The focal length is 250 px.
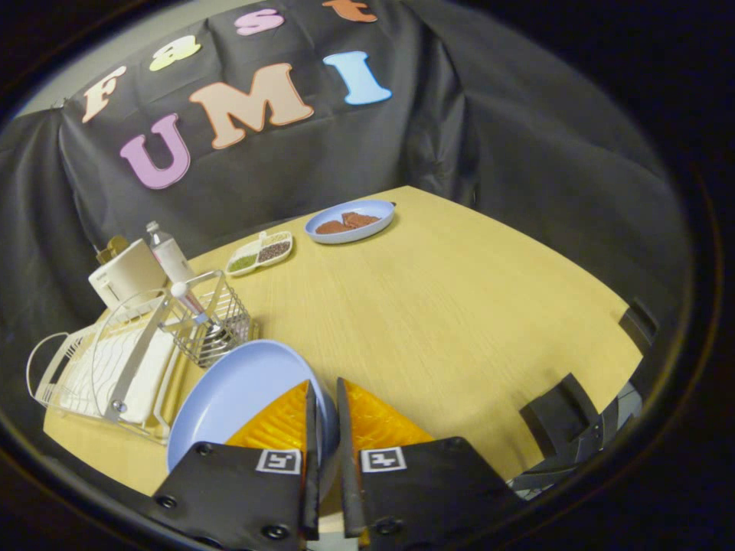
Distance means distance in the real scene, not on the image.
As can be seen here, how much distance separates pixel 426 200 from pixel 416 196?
0.06 meters

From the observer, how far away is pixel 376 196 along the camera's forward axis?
2.534 ft

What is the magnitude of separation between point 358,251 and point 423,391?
322 mm

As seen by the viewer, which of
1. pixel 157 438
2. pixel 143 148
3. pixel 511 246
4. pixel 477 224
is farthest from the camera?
pixel 143 148

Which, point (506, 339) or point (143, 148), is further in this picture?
point (143, 148)

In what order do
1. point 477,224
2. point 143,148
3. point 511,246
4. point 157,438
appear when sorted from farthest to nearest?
1. point 143,148
2. point 477,224
3. point 511,246
4. point 157,438

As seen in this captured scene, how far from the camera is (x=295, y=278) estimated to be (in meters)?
0.43

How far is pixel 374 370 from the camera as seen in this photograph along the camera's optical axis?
0.24 metres

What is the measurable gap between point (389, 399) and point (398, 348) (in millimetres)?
68

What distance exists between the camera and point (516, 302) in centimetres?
26.7

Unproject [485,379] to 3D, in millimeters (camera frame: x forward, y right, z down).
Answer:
(196, 114, 107)

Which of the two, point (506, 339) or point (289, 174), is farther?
point (289, 174)

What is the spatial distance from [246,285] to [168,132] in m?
0.79

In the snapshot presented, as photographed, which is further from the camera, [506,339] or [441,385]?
[506,339]

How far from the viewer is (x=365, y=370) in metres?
0.24

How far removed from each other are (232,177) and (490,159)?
3.127 ft

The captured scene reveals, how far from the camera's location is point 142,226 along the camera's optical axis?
68.7 centimetres

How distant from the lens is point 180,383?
0.794 feet

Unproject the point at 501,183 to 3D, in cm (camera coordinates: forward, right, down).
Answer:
(80.1, 53.2, -40.3)

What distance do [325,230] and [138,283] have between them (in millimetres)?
499

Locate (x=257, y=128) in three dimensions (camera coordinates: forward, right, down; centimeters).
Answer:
(64.3, -33.8, -57.5)

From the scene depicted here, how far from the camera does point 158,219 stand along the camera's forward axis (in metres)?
0.70

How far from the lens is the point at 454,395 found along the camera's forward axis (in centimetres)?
19.2
